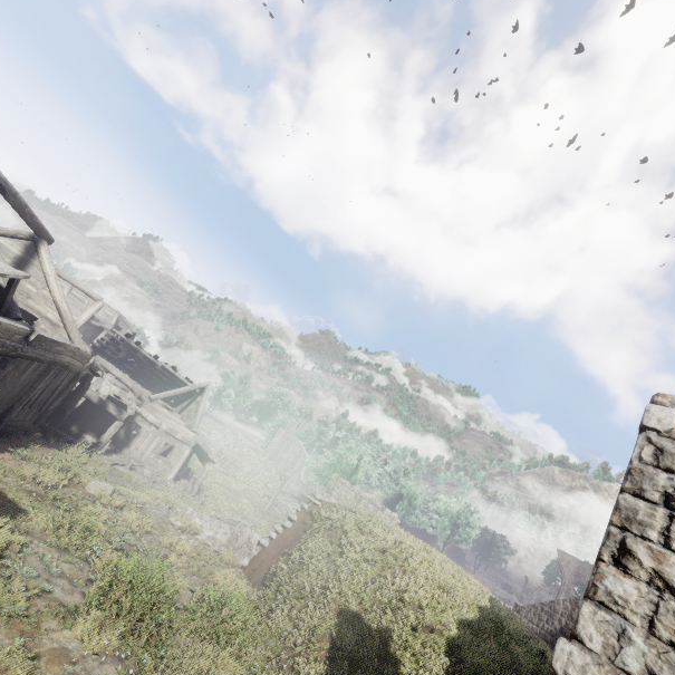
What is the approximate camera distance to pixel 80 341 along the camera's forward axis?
13.9 m

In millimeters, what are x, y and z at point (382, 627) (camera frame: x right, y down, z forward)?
(982, 6386, 7723)

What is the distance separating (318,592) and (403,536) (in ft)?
11.3

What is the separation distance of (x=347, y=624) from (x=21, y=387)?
11437 mm

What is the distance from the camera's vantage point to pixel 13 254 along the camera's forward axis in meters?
13.9

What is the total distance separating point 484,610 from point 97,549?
9.40 meters

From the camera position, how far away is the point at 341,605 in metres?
8.38

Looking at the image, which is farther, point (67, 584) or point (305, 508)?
point (305, 508)

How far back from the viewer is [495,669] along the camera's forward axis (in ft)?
23.2

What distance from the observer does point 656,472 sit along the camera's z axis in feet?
10.6

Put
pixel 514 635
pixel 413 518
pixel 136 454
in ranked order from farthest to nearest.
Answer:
1. pixel 413 518
2. pixel 136 454
3. pixel 514 635

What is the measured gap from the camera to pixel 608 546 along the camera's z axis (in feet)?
10.1

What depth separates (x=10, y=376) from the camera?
10089mm

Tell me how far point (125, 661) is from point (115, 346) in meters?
24.9

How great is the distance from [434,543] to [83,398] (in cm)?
6027

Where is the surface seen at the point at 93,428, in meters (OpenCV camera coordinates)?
(-13.85, 5.24, 20.28)

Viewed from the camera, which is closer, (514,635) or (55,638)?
(55,638)

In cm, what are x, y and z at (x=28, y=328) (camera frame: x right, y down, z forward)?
(-828, -21, 964)

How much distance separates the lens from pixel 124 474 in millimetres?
18053

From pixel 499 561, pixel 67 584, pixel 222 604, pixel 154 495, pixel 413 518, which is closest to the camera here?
pixel 67 584

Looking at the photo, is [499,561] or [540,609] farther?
[499,561]

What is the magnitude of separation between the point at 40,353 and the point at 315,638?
1067 centimetres

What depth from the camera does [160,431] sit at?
2232 centimetres
